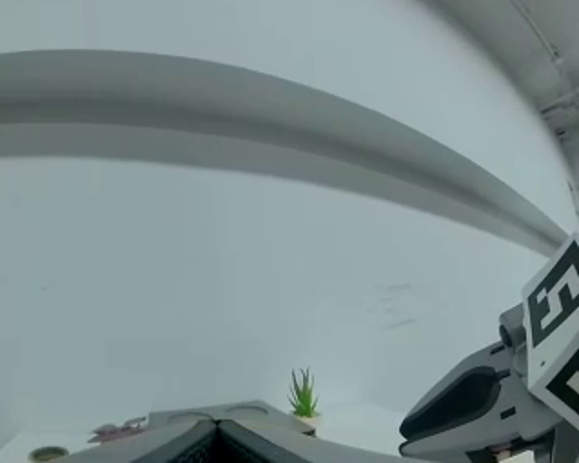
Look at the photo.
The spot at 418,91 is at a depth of 0.874 m.
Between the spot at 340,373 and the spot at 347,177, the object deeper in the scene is the spot at 347,177.
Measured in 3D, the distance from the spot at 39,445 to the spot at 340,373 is 0.661 m.
